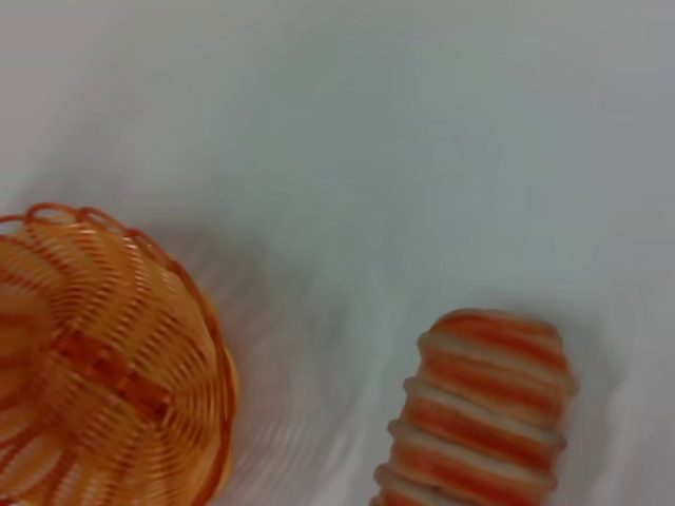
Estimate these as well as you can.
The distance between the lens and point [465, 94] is 33.9 centimeters.
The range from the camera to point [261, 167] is 37.5 centimeters.
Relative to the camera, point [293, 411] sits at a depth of 32.4 centimeters.
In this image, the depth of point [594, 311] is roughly 28.5 centimeters.
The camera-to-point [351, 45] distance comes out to 37.8 centimeters.
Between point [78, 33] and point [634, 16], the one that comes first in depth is point [634, 16].
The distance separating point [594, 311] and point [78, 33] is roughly 38.3 centimeters.
